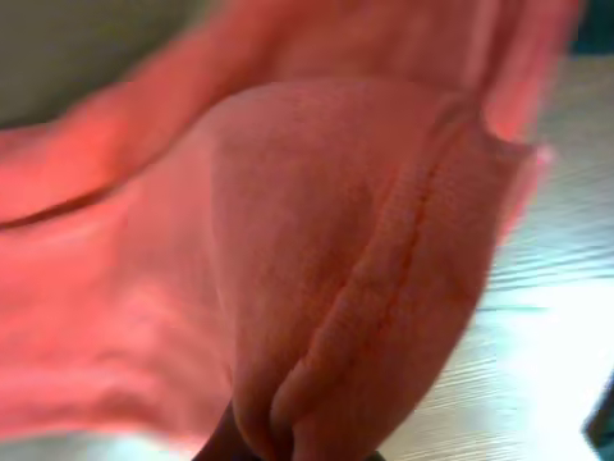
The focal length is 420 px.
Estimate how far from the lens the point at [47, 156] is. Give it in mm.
201
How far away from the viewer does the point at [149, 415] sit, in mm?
241
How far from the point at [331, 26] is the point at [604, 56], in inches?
4.3
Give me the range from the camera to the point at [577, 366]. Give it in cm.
21.1
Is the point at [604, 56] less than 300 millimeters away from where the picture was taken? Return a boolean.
True
